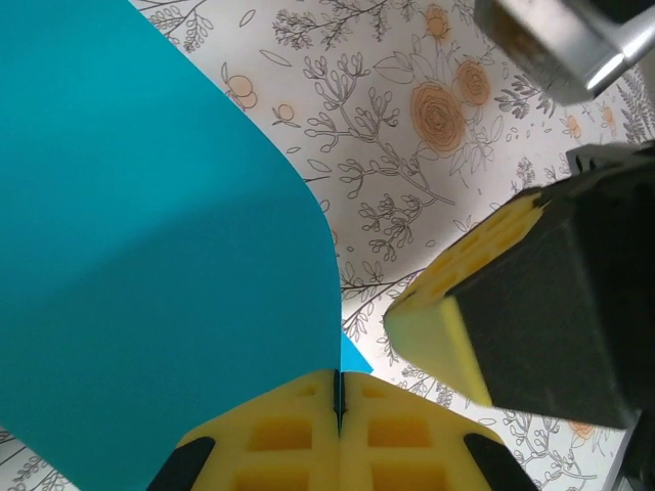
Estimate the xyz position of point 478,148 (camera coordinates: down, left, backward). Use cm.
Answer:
(-5.5, -8.4, -22.5)

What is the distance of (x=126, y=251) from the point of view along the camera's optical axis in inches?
4.93

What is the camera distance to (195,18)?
149 mm

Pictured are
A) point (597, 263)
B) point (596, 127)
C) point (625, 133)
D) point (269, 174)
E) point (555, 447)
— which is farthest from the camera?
point (625, 133)

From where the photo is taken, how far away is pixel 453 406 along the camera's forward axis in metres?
0.20

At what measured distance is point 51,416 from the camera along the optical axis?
111 mm

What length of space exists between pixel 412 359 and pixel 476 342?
2.9 centimetres

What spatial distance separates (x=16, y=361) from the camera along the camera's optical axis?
0.11 m

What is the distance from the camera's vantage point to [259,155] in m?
0.15

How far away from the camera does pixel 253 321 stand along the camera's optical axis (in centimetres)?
13.8

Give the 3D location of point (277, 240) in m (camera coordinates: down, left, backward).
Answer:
(-0.002, 0.019, -0.146)

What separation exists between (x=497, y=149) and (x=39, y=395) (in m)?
0.24

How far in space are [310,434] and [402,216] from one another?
0.14m

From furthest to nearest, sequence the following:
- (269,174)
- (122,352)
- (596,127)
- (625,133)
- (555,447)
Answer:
(625,133) → (596,127) → (555,447) → (269,174) → (122,352)

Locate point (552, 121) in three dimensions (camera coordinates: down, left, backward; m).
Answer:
(-0.085, -0.150, -0.269)

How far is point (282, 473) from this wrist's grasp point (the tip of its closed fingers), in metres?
0.04

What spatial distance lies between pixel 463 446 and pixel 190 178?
117 millimetres

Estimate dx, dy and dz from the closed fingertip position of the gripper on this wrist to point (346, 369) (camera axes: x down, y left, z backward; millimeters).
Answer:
(17, -5, -70)

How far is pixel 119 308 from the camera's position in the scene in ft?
0.40

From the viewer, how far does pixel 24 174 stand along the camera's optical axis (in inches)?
4.51

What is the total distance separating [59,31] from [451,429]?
0.15 meters

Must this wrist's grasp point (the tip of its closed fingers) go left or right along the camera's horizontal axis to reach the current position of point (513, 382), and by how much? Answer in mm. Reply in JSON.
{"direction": "right", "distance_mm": 48}

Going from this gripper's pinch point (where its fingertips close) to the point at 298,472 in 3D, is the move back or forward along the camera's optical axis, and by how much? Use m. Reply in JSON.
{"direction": "back", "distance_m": 0.037}

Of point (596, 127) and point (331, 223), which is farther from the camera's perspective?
point (596, 127)

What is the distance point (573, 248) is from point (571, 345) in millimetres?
26

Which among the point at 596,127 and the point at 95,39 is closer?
the point at 95,39

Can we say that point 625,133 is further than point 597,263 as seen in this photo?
Yes
